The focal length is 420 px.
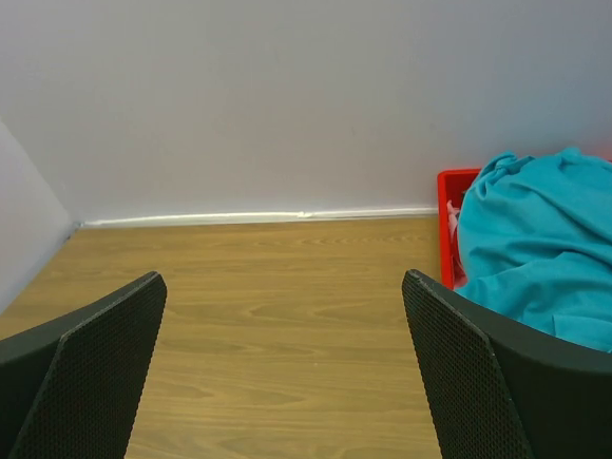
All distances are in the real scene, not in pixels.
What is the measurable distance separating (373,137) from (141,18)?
1.448 ft

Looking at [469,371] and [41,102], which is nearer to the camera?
[469,371]

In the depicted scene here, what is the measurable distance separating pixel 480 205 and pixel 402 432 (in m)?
0.324

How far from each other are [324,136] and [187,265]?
36.7cm

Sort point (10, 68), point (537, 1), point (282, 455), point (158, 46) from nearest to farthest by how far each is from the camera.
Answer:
point (282, 455) < point (537, 1) < point (158, 46) < point (10, 68)

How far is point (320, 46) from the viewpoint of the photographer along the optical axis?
0.652 metres

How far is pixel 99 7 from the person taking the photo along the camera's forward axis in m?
0.682

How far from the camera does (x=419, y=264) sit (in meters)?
0.696

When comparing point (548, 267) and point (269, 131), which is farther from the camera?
point (269, 131)

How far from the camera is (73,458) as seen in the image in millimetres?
89

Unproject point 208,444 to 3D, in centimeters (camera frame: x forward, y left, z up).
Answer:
(53.3, 12.7, -27.9)

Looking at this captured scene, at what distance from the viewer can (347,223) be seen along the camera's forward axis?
819 millimetres

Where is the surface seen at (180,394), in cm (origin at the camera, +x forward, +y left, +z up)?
(59.8, 18.2, -24.0)

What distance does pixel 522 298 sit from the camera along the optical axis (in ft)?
1.585

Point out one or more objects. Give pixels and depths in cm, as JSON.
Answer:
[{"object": "red tray", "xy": [447, 224], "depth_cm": 65.0}]

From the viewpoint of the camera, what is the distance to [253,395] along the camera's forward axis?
574mm

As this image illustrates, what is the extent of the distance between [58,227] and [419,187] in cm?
87.5

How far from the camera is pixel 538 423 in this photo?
0.221ft
